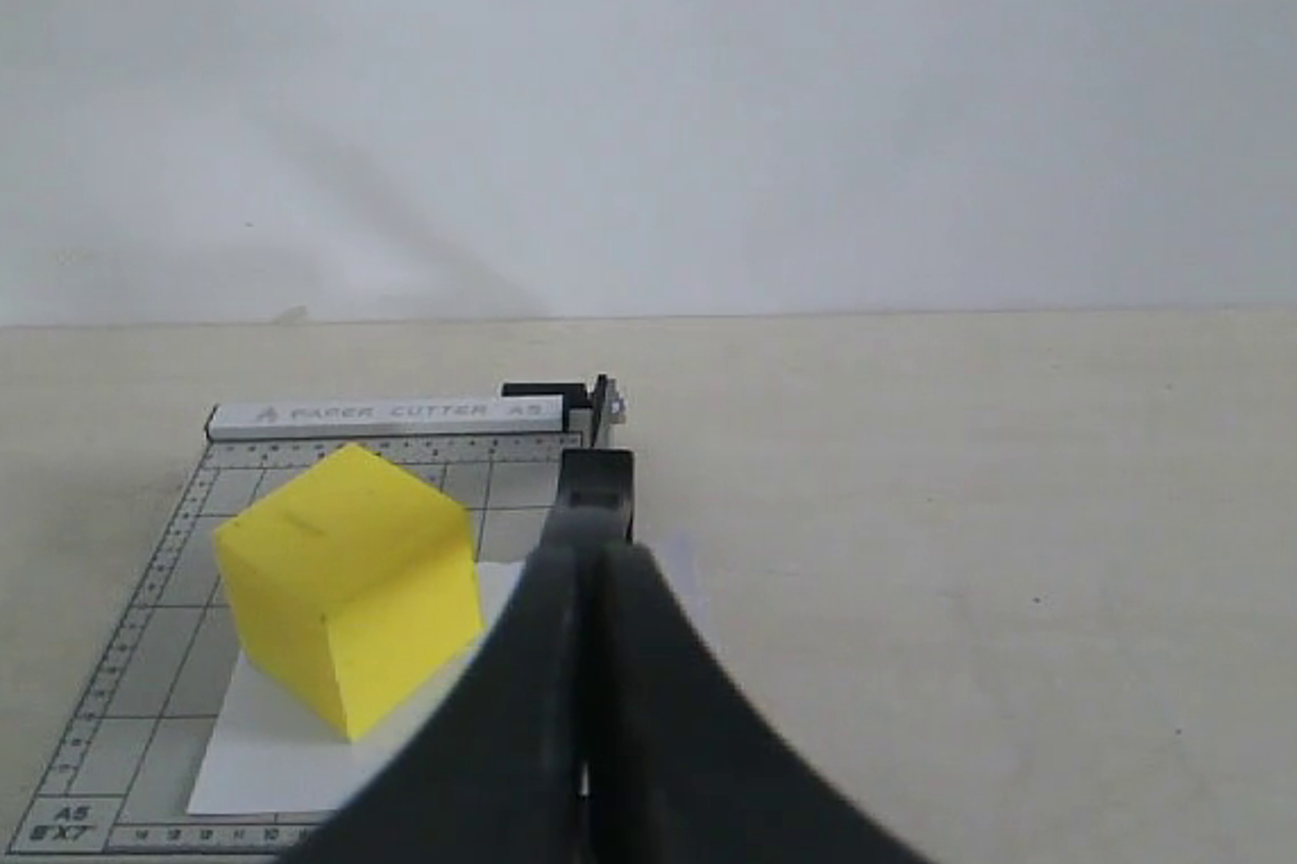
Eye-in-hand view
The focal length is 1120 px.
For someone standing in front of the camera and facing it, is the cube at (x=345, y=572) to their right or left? Right.
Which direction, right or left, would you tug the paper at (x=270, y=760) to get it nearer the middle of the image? Right.
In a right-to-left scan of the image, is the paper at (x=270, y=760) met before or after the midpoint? After.
